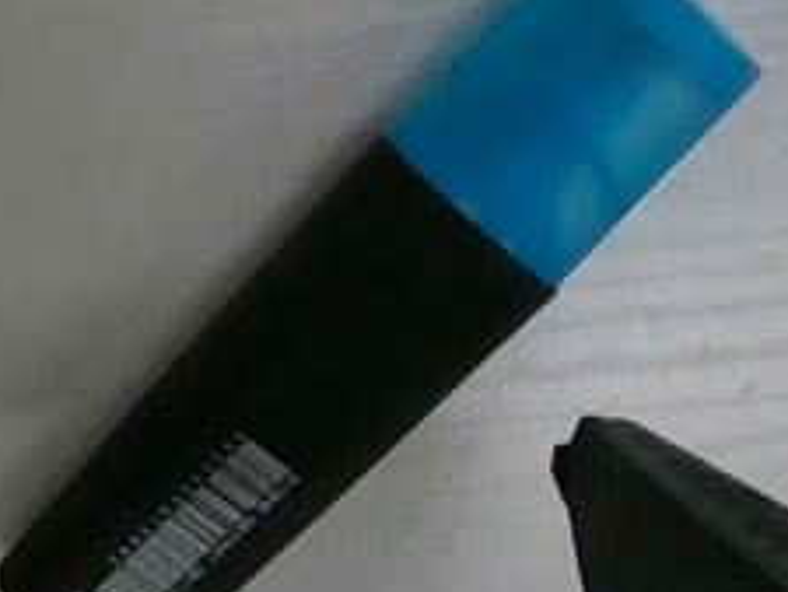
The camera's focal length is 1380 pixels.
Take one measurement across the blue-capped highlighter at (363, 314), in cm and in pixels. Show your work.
Real size ≈ 2.6 cm
Endpoints: (284, 238), (446, 393)
Size in pixels = sqrt((446 - 284)^2 + (393 - 238)^2) = 224 px
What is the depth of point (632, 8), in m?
0.14
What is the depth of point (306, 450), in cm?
15.8
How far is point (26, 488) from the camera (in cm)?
17.2
